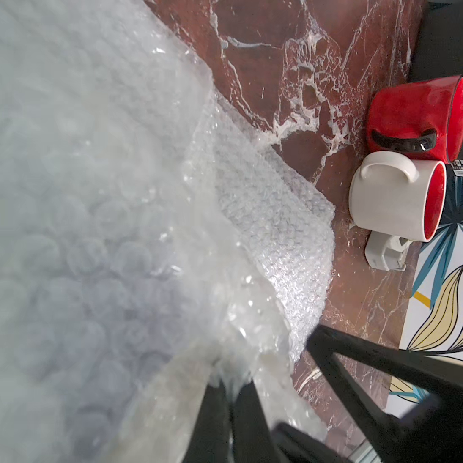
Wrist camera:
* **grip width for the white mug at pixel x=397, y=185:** 11 centimeters
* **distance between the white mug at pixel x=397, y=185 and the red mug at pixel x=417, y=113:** 8 centimeters
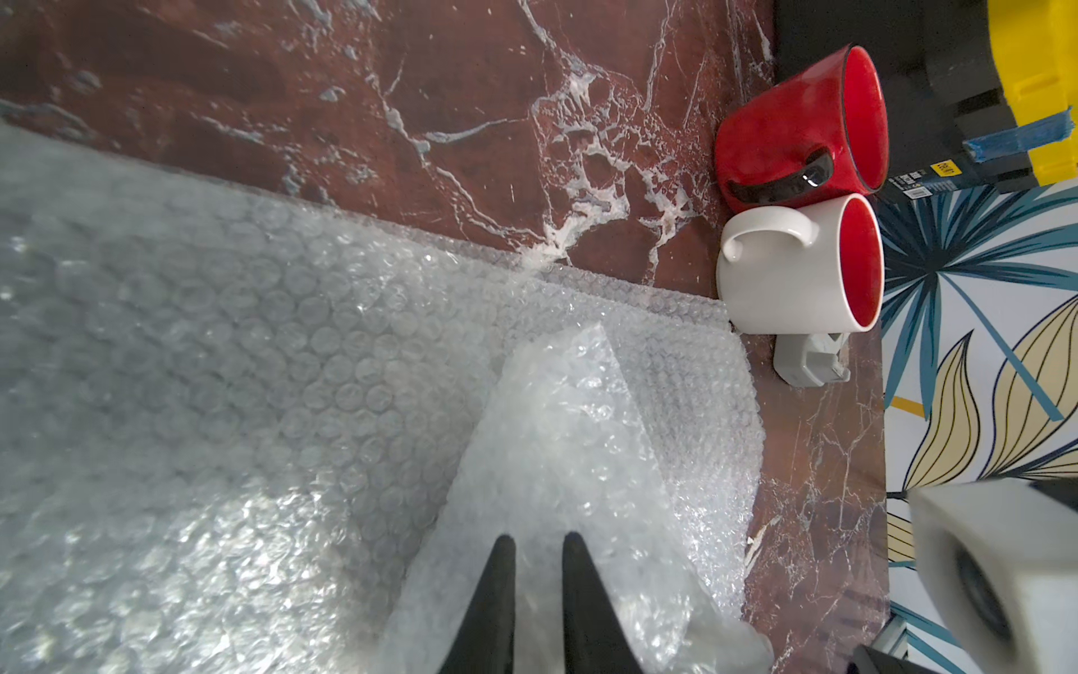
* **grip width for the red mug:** 8 centimeters
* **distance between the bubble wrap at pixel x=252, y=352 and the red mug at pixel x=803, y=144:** 31 centimeters
